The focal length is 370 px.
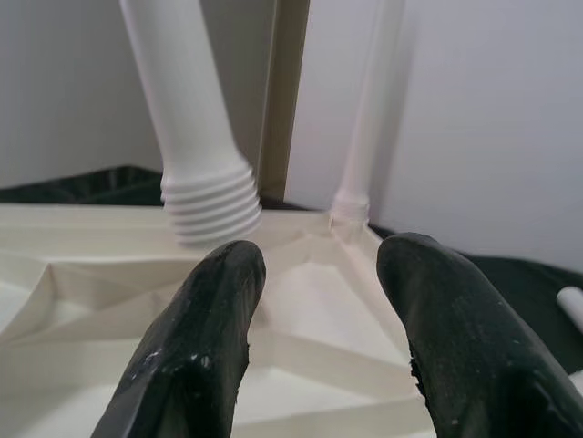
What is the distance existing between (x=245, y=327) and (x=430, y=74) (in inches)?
18.97

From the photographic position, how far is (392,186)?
0.516 metres

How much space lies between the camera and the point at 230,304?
0.068m

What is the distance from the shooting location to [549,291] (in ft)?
1.436

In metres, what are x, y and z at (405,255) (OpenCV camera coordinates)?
(0.027, 0.010, 0.087)

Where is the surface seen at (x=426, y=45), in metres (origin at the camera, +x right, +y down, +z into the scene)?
(0.171, -0.214, 0.467)

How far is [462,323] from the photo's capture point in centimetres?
6.2

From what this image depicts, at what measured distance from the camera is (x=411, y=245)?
3.37 inches

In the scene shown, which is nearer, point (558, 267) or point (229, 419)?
point (229, 419)

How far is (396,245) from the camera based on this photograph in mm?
91

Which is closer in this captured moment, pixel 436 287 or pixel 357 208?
pixel 436 287

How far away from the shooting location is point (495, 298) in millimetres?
66

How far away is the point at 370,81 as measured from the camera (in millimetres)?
410

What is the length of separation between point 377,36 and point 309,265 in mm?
263

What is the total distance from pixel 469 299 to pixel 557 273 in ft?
1.537

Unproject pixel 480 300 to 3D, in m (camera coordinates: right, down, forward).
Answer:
(0.033, 0.015, 0.065)

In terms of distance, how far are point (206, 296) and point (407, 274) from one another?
4.6 centimetres

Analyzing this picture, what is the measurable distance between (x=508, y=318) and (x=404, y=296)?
0.084 ft

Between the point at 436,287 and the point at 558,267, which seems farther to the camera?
the point at 558,267

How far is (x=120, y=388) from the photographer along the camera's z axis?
6.1 cm
